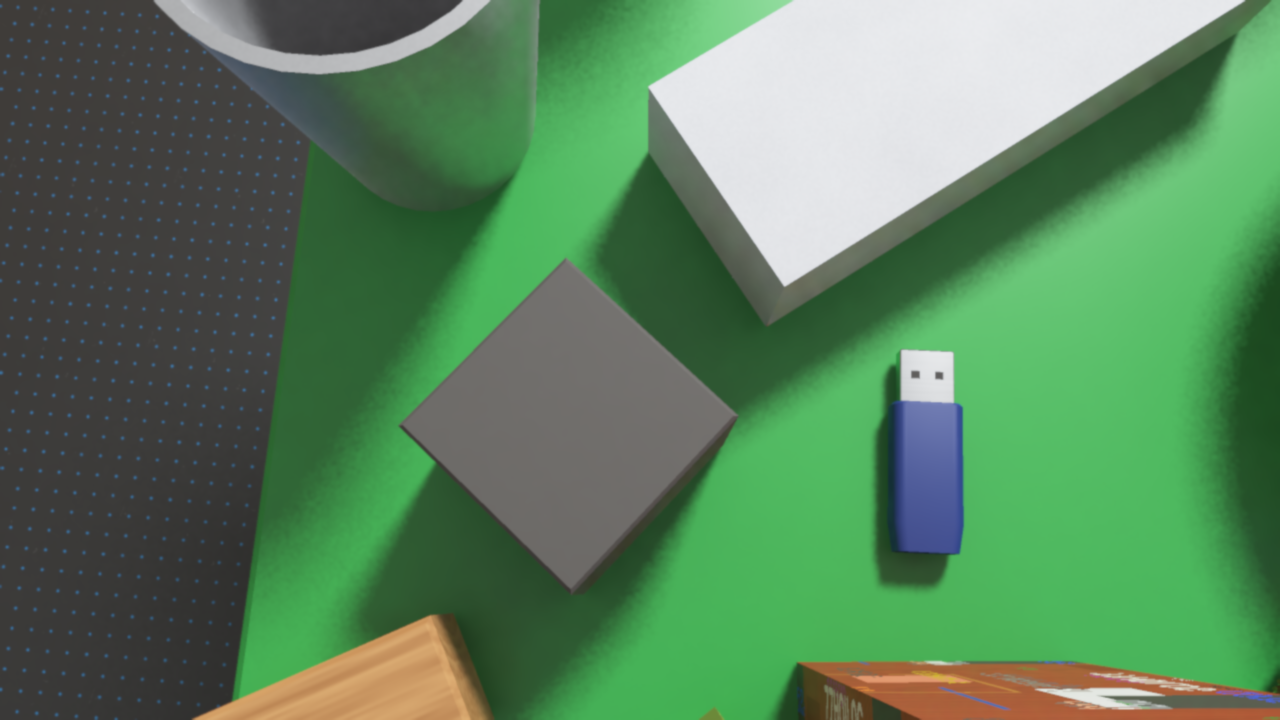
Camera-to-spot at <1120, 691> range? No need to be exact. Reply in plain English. From the lens, the spot at <1120, 691> is about 169 millimeters away.
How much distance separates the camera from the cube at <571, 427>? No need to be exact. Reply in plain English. The camera's distance to the cube at <571, 427> comes out to 209 millimeters.
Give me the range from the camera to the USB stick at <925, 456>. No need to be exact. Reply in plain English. The depth of the USB stick at <925, 456> is 244 millimeters.
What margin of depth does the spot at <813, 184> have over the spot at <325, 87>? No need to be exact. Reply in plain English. The front-to-back separation from the spot at <325, 87> back to the spot at <813, 184> is 51 millimeters.
